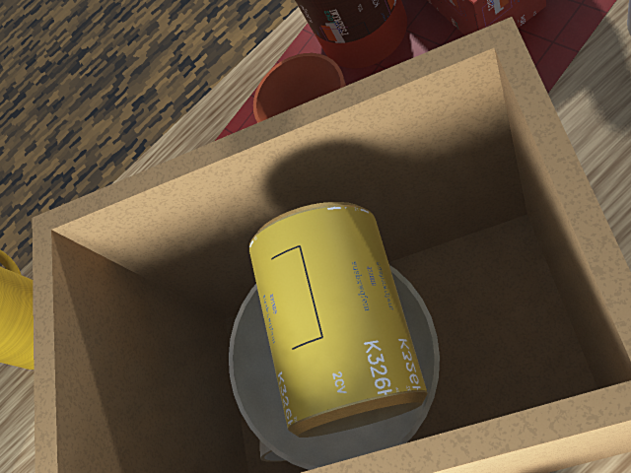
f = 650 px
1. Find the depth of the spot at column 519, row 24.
About 22.7 inches
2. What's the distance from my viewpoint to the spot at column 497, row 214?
About 19.8 inches
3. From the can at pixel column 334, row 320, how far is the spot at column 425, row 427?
About 8.2 inches
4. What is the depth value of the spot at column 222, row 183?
About 15.2 inches
